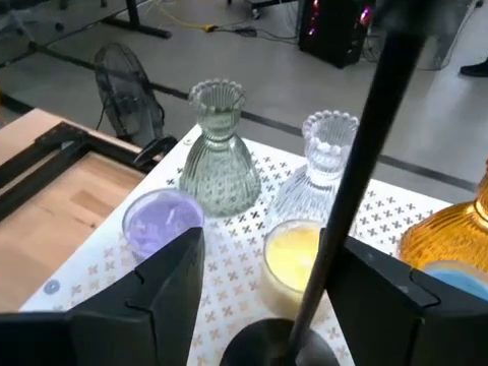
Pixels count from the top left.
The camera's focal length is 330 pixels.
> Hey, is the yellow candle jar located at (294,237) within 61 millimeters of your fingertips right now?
Nope
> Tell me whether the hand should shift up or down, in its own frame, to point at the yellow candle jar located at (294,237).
Down
